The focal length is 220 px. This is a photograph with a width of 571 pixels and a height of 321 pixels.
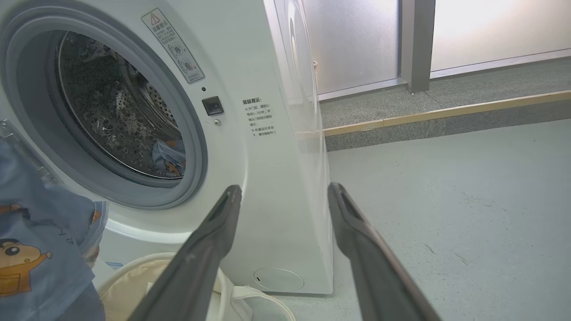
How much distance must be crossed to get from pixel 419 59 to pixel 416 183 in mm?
618

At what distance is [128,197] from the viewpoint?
42.9 centimetres

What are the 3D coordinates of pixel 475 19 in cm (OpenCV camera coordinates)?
(87.4, -64.2, 94.8)

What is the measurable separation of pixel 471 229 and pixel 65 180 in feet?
3.148

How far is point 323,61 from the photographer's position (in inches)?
45.70

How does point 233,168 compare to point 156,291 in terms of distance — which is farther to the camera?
point 233,168

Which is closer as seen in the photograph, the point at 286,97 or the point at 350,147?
the point at 286,97

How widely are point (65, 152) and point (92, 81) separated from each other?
0.168 m

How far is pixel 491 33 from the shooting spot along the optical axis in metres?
0.968

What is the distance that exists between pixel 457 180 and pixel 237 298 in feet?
2.504

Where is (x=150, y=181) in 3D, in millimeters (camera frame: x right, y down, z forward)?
(-290, 47, 469)

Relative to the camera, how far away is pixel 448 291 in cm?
46.3

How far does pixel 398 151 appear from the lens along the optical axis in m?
0.918

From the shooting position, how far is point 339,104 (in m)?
1.140

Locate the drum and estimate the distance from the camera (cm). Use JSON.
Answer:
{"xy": [103, 89], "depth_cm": 49.7}

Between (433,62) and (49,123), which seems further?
(433,62)

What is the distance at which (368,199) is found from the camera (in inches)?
29.01

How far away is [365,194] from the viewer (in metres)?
0.756
